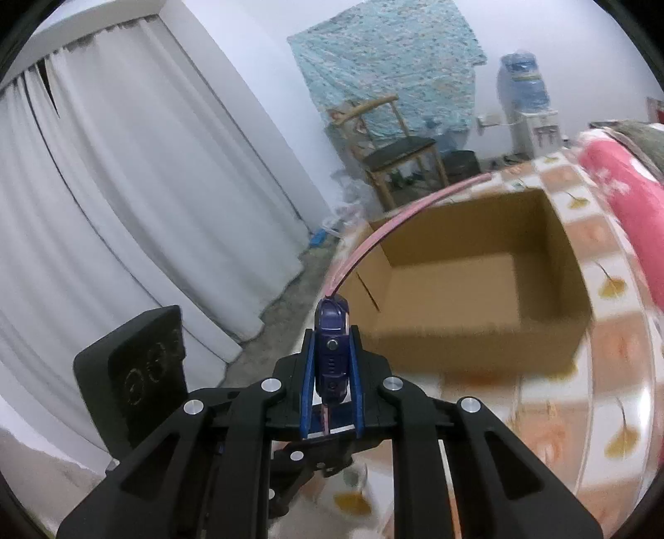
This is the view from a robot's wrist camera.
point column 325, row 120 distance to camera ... 177.2 cm.
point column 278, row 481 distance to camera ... 9.4 cm.
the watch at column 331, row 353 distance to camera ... 10.3 cm.
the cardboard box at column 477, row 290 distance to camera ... 33.2 cm.
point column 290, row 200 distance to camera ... 183.1 cm.
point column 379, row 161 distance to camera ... 127.1 cm.
